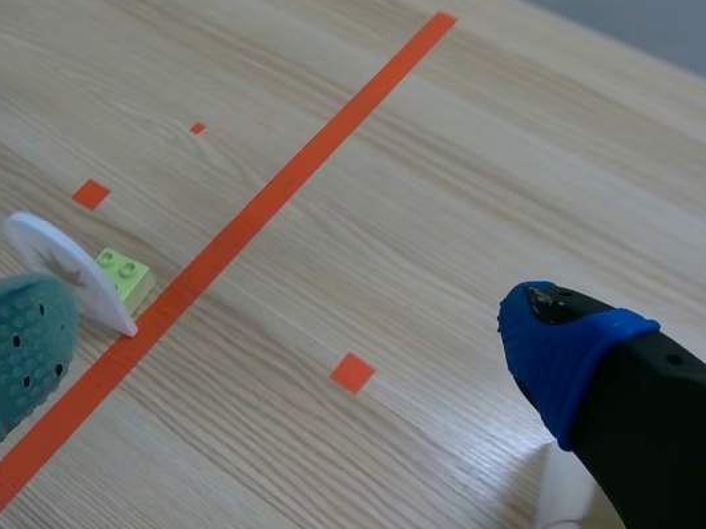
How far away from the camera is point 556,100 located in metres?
0.428

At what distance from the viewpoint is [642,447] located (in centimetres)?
7.9

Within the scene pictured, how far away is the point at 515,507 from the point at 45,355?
0.254 metres

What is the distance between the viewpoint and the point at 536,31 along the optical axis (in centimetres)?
47.0

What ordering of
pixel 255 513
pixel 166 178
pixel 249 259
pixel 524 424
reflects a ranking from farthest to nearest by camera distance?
1. pixel 166 178
2. pixel 249 259
3. pixel 524 424
4. pixel 255 513

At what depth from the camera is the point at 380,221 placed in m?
0.357

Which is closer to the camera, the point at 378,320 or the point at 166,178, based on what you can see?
the point at 378,320

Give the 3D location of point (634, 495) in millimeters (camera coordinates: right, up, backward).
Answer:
(44, -36, -81)

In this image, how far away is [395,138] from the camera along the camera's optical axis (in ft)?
1.297

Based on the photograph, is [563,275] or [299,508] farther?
[563,275]

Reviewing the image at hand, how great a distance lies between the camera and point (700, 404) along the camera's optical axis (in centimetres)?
6.9

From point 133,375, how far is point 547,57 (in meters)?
0.412

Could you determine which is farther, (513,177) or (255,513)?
(513,177)

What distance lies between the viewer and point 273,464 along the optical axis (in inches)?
10.79

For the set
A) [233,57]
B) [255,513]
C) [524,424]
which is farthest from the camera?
[233,57]

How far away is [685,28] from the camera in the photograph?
53.7 centimetres

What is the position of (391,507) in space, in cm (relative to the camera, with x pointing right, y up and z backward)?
(2.0, -12.8, -26.9)

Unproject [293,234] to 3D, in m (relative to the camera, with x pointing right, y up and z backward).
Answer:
(-0.040, 0.020, -0.347)

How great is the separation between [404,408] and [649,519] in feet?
0.727

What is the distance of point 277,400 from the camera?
0.291 meters

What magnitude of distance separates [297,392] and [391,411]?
2.15 inches

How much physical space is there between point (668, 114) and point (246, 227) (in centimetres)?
35.0

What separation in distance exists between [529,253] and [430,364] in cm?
10.9
